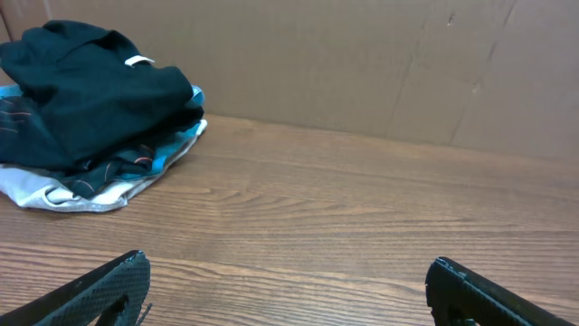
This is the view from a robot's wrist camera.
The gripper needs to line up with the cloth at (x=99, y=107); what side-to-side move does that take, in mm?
200mm to the left

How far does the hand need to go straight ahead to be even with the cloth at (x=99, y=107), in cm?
23.0cm

